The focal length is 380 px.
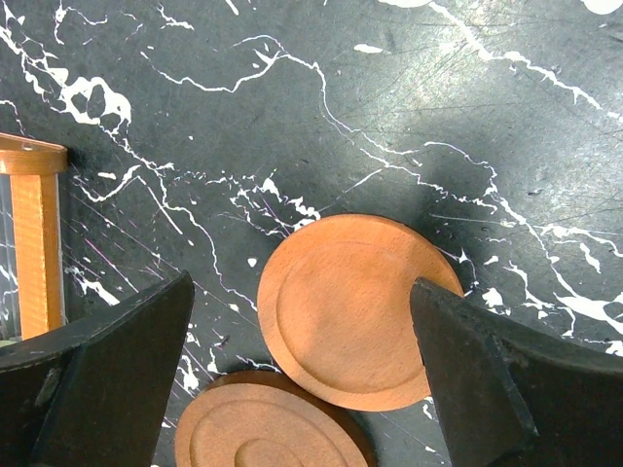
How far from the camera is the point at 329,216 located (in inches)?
6.25

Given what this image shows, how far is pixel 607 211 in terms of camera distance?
131mm

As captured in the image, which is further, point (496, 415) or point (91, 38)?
point (91, 38)

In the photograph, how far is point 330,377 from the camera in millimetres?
172

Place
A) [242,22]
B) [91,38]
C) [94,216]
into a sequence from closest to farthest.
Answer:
1. [242,22]
2. [91,38]
3. [94,216]

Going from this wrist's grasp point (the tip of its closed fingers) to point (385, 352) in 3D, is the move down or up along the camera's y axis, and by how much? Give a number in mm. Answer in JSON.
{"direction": "down", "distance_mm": 31}

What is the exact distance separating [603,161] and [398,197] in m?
0.069

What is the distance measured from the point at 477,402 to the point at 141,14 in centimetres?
19.5

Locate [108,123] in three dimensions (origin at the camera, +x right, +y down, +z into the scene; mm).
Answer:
(-96, -55, 186)

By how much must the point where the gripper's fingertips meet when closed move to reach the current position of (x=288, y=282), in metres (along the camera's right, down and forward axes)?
(-0.005, 0.002, 0.019)

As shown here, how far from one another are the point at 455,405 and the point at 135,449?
87mm

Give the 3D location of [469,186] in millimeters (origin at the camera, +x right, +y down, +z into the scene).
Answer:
(62, -19, 143)

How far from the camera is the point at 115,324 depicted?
0.093 metres

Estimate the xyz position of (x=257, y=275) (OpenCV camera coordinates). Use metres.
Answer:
(-0.022, 0.019, 0.180)

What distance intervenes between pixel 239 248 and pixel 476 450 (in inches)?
4.84

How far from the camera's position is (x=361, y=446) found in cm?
17.6

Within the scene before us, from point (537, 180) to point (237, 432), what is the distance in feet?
0.584

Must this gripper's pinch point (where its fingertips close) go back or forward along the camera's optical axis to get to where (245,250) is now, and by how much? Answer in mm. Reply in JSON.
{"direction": "forward", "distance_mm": 29}

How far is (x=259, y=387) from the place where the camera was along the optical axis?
18.0cm

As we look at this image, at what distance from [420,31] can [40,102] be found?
18.9 cm

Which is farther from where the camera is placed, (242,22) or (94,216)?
(94,216)

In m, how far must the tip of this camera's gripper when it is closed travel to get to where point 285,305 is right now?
0.027

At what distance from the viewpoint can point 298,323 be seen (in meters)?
0.172

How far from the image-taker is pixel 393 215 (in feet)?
0.505

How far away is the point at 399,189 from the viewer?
0.495ft

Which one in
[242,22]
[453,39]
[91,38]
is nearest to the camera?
[453,39]
